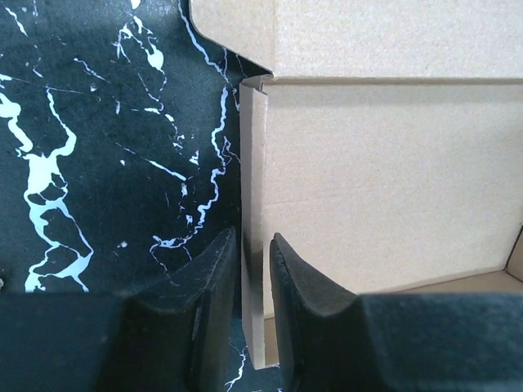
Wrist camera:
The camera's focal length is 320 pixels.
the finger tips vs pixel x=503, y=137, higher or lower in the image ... lower
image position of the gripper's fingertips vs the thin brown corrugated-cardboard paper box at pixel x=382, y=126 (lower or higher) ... lower
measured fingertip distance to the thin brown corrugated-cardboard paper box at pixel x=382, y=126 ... 8 centimetres
